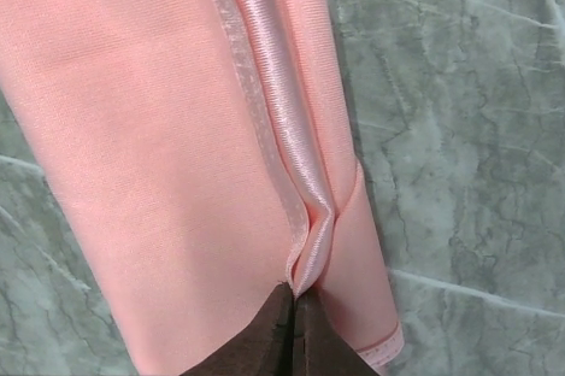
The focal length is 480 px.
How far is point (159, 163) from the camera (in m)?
0.131
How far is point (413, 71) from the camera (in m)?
0.128
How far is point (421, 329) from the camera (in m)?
0.163
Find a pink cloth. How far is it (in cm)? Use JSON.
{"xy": [168, 78], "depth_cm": 12.3}
